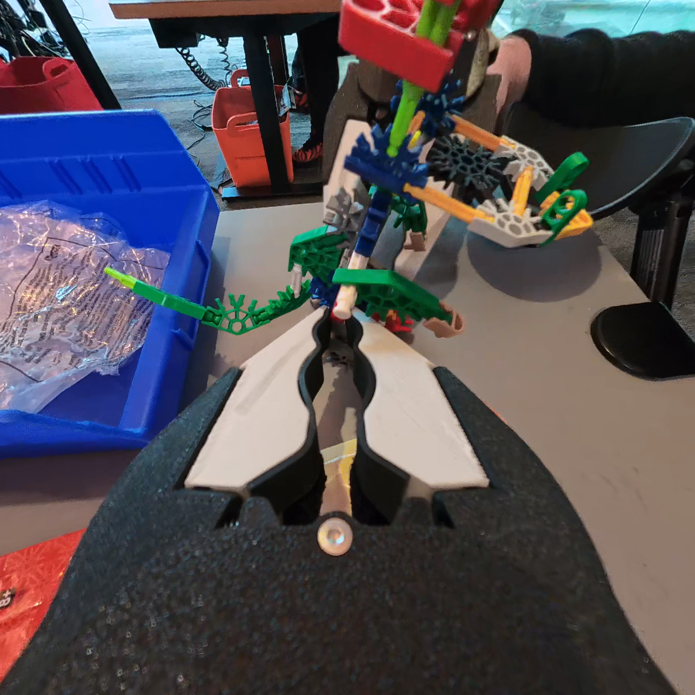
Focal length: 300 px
**Question:** Camera distance of the blue bin at (168, 278)? I need it in millimeters. A rough figure will do.
**Answer:** about 193 mm

**Question:** How much distance separates the camera from the black chair at (626, 164)? I need it in millimeters. A rough figure will do.
**Answer:** about 196 mm

**Question:** Quick one: depth of the spot at (686, 69)? I need it in millimeters. A rough figure will do.
**Answer:** about 235 mm

**Question:** The grey table at (528, 411) or the red block at (395, 39), which one's closer?
**Answer:** the red block

**Question:** the spot at (501, 154) further than 60 mm from cam
**Answer:** yes

**Question:** Tell me the distance from the viewpoint to the spot at (552, 482). I need it in millimeters. A rough figure will do.
**Answer:** about 65 mm

**Question:** Which is the more distant of the spot at (693, 498) and the spot at (168, 196)?
**Answer:** the spot at (168, 196)

**Question:** How far from the camera would you say the spot at (631, 453) is? I need it in millimeters. A rough figure will do.
**Answer:** about 191 mm

